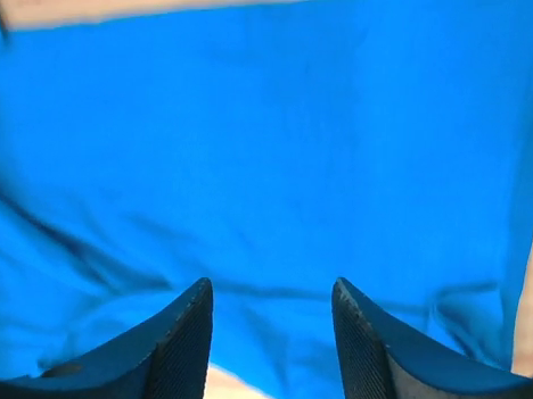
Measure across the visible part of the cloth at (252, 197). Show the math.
Real size ≈ 28.2 cm
Edge pixels: (252, 5), (252, 384)
Apparent size = 384 − 5 = 379 px
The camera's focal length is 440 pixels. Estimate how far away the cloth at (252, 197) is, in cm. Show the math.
Depth = focal length × real size / apparent size = 440 × 28.2 / 379 = 32.7 cm
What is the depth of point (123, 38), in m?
0.310
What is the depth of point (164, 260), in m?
0.348
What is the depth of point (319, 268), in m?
0.324
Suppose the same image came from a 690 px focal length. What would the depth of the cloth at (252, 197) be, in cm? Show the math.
Depth = focal length × real size / apparent size = 690 × 28.2 / 379 = 51.3 cm
